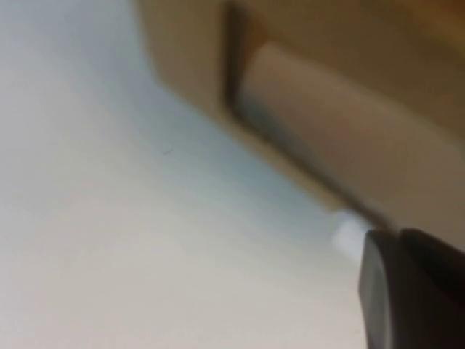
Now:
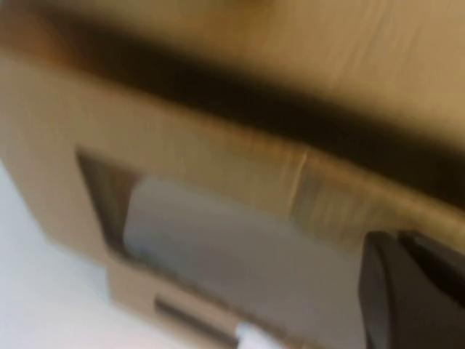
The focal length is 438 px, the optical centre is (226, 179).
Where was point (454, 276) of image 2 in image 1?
on the gripper
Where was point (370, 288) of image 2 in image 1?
on the gripper
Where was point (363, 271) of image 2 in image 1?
on the gripper
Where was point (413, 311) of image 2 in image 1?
on the gripper
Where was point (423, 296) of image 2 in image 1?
on the gripper
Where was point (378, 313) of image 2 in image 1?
on the gripper
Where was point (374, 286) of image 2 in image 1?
on the gripper
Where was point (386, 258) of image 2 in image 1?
on the gripper
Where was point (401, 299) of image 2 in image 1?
on the gripper
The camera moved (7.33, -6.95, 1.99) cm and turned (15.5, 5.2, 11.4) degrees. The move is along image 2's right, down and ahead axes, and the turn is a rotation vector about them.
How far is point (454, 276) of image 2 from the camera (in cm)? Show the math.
Match in image 1: it moves with the camera, so can't triangulate
Depth by eye ≈ 8.7 cm
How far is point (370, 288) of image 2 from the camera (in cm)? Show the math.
Match in image 1: it moves with the camera, so can't triangulate
Depth by eye ≈ 10.7 cm
